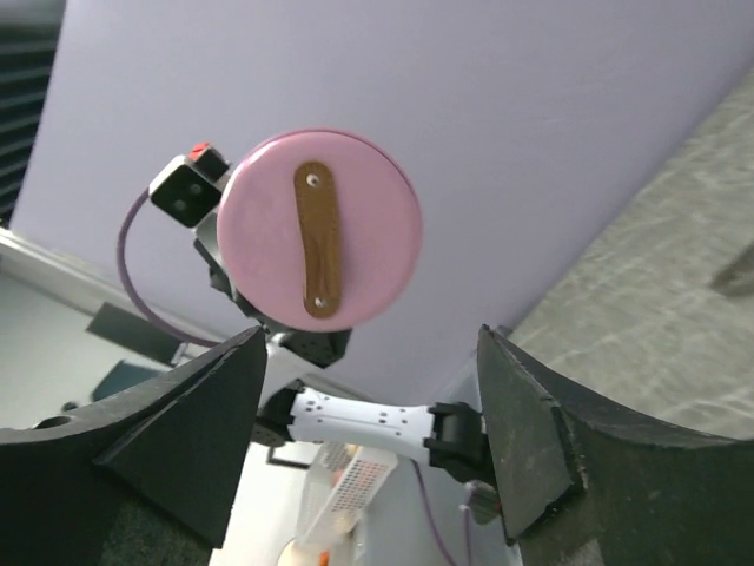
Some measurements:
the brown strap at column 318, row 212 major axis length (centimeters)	8.0
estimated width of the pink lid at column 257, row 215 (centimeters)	10.2
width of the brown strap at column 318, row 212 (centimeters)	1.9
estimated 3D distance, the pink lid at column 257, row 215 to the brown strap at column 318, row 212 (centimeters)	3.1
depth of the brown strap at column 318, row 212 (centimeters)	22.5
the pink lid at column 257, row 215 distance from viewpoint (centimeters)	22.9
